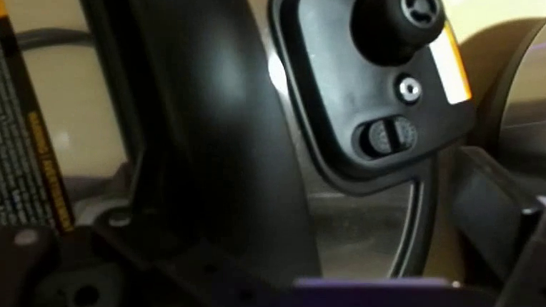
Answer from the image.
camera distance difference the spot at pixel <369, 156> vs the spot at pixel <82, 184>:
3.5 cm
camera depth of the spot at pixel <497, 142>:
27.3 cm
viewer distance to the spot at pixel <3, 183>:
16.0 cm
